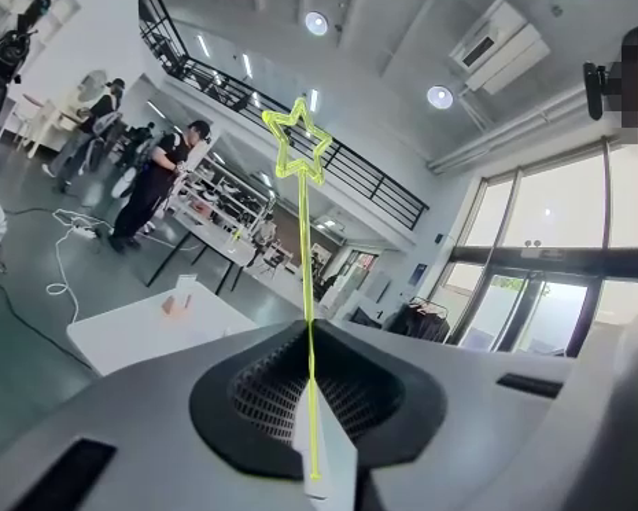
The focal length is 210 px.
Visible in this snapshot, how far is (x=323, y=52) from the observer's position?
4.06 m

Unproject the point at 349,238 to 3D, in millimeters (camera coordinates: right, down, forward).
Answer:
(922, -511, 6279)

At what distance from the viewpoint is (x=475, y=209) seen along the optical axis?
3684 millimetres

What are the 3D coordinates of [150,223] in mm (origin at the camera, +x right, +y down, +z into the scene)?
(-2526, -399, 2537)

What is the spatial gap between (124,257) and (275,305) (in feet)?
8.51

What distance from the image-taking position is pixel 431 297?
3.71 metres

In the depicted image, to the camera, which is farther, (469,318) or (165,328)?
(469,318)

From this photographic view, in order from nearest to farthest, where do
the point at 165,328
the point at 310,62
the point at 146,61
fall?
the point at 165,328
the point at 146,61
the point at 310,62

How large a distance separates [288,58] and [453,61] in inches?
174.58

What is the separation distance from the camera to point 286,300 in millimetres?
4672

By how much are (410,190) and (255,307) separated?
14.544 ft

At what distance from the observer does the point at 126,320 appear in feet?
1.48

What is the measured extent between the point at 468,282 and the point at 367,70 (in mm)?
5523

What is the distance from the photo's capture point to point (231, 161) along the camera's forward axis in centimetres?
636.3

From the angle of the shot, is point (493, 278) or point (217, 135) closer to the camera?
point (493, 278)

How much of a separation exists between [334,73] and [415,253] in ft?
16.97

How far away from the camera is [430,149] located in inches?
186.55

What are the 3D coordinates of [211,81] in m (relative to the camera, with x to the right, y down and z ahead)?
(-2.846, -4.530, 3.896)

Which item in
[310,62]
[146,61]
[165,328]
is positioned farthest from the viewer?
[310,62]

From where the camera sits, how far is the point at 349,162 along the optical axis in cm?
458.4

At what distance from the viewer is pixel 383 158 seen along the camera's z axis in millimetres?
4750

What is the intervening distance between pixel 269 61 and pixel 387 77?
3.64 metres

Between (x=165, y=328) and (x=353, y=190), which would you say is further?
(x=353, y=190)
